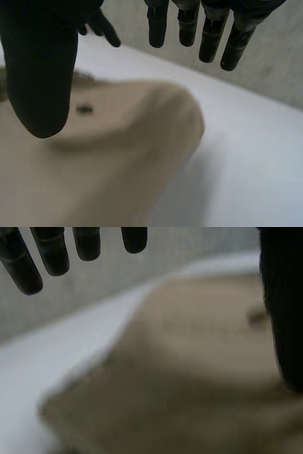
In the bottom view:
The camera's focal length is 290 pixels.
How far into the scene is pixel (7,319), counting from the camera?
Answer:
22.5 inches
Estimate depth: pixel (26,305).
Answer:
23.3 inches
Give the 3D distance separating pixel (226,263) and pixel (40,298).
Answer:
20.0 inches
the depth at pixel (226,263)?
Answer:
32.6 inches
